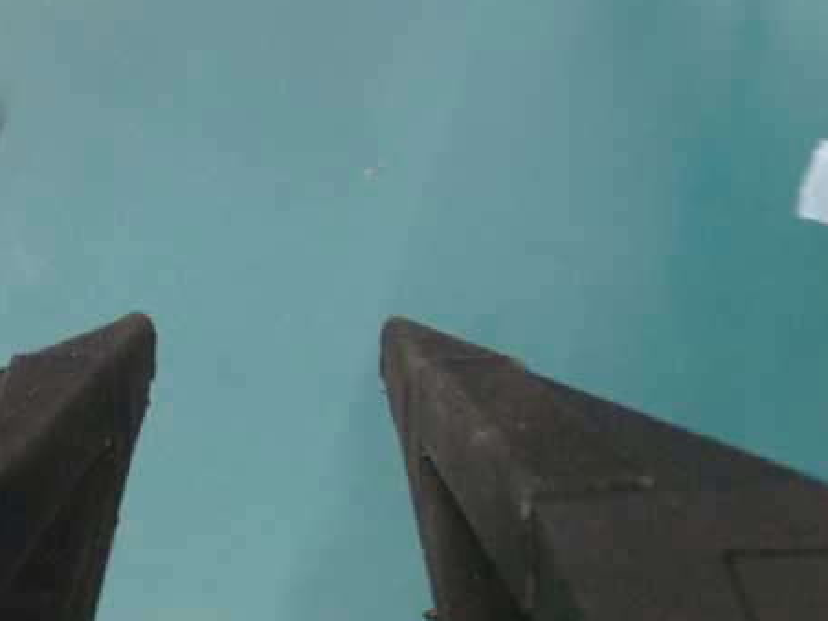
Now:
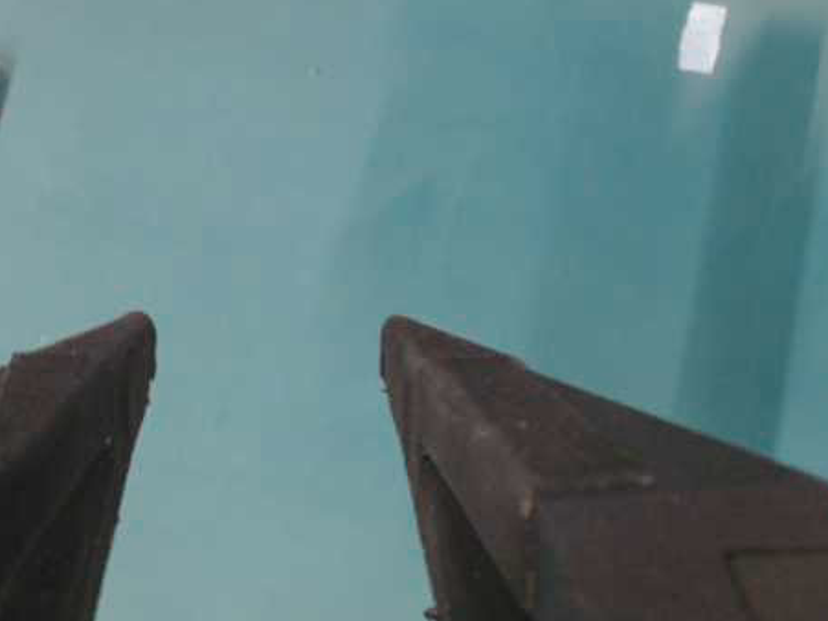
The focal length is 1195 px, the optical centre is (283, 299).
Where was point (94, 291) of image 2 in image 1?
hidden
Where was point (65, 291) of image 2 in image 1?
hidden
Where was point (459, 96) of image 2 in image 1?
[537, 211]
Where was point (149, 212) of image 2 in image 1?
hidden
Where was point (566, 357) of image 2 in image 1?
hidden
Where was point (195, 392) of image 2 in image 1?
[186, 545]
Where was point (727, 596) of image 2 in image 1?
on the gripper
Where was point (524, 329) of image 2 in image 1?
hidden
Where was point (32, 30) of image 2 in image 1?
[28, 81]
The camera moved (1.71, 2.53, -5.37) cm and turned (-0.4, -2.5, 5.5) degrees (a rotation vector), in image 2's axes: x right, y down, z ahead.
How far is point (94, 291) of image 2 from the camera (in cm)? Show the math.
Same point in image 1: hidden, so can't triangulate
Estimated depth: about 28.6 cm
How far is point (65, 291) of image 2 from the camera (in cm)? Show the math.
Same point in image 1: hidden, so can't triangulate
Estimated depth: about 28.6 cm
